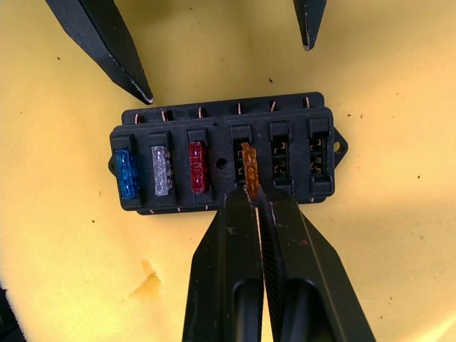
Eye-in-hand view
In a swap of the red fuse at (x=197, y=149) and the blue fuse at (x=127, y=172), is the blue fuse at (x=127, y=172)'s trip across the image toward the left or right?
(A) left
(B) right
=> (B)
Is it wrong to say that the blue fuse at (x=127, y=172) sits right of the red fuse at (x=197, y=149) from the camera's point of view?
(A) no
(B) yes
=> (B)
